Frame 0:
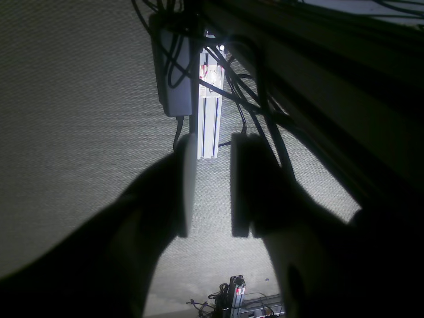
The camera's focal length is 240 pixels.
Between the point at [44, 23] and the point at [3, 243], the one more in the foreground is the point at [44, 23].
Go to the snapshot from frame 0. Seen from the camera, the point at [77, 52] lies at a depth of 52.6 centimetres.
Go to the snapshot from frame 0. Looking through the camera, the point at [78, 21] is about 49.3 centimetres away.
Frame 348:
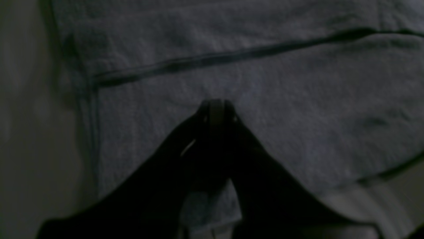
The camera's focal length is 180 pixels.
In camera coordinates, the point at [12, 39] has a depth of 10.4 centimetres.
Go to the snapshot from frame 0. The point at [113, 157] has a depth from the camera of 70.2 centimetres.
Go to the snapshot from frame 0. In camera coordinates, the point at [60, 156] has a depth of 67.1 centimetres.
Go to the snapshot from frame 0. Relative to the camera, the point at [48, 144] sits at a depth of 64.2 centimetres.
